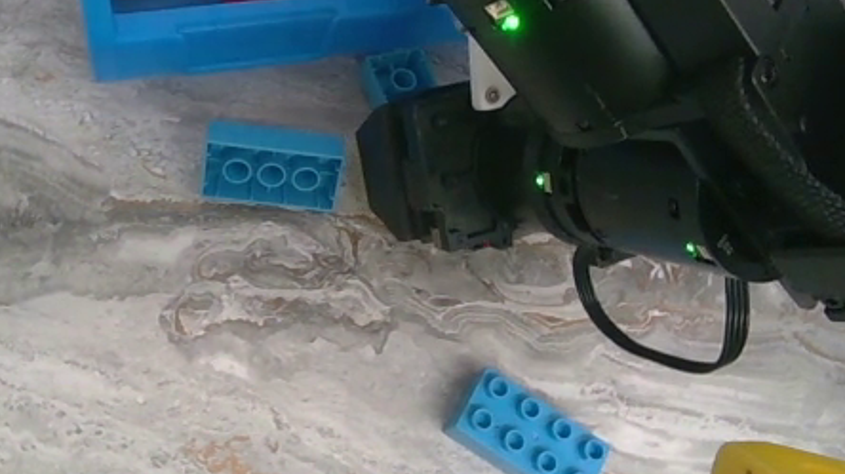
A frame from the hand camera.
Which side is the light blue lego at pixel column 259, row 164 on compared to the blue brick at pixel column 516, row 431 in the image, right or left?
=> Left
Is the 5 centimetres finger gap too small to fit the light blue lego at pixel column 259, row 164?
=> No
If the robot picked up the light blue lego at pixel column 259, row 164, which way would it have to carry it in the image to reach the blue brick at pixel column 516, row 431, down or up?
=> Down
